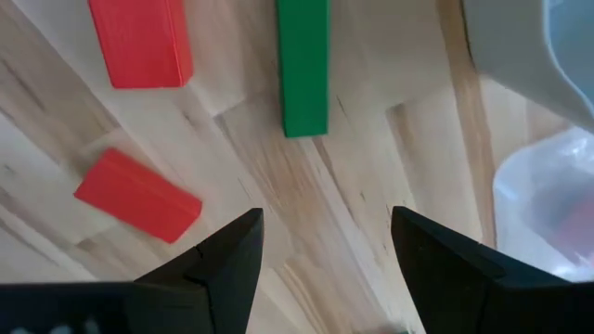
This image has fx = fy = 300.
| estimated width of the orange-red block located at (122, 188) | 33 mm |
| the orange-red block located at (122, 188) maximum length | 60 mm |
| the green block located at (303, 14) camera depth | 137 mm |
| camera range to the orange-red block located at (122, 188) | 163 mm |
